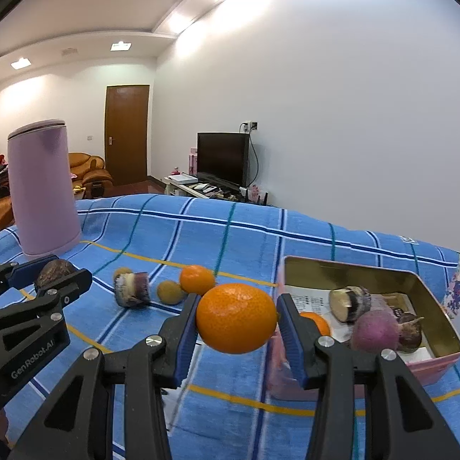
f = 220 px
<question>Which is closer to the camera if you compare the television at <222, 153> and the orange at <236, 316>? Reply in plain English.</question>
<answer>Of the television at <222, 153> and the orange at <236, 316>, the shallower in depth is the orange.</answer>
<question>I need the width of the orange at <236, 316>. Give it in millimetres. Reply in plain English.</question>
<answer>The orange at <236, 316> has a width of 39mm.</answer>
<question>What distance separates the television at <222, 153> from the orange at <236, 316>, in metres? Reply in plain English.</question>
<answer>A string stretched from the television at <222, 153> to the orange at <236, 316> would measure 1.947m.</answer>
